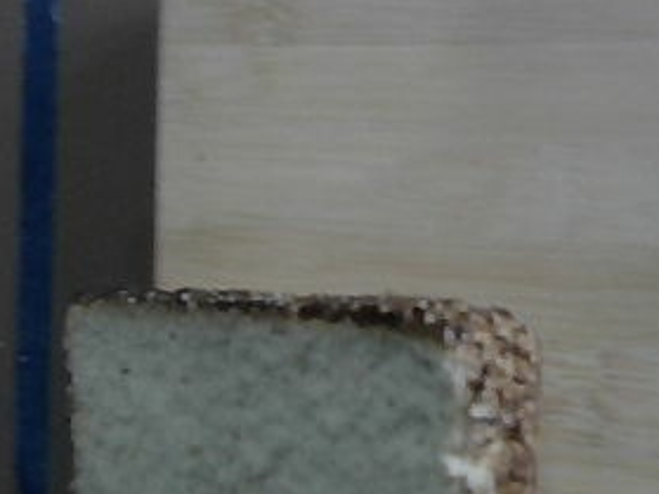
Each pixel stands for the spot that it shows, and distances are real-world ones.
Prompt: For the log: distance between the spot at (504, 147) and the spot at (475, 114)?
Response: About 0.4 inches

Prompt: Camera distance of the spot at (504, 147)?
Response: About 8.5 inches

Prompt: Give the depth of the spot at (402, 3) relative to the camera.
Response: About 8.8 inches

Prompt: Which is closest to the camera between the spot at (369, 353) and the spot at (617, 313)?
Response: The spot at (369, 353)

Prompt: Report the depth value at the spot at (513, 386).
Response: About 6.2 inches

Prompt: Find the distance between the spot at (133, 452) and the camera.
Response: About 6.4 inches

